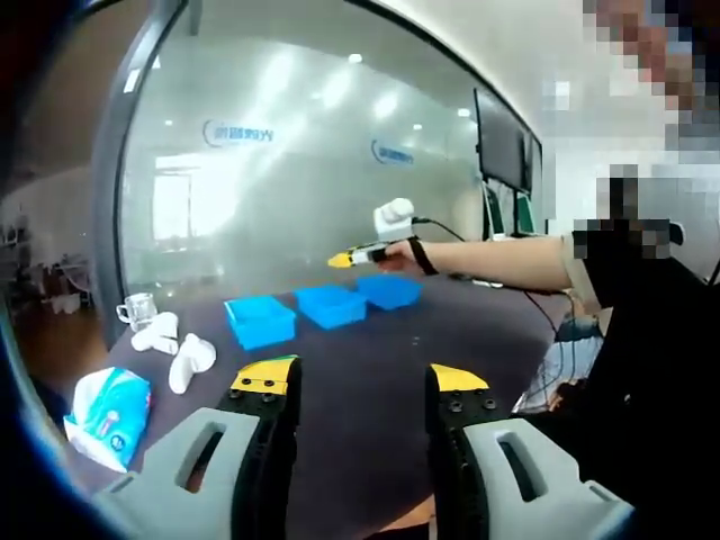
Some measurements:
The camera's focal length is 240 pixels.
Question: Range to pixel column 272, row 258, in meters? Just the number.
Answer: 0.724

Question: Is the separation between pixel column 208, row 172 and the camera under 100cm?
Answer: Yes

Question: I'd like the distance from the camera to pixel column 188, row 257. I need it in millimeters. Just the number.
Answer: 558

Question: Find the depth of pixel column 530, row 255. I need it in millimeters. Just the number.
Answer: 327

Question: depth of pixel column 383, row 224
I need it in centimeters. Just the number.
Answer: 42.7

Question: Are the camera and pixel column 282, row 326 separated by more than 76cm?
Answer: No

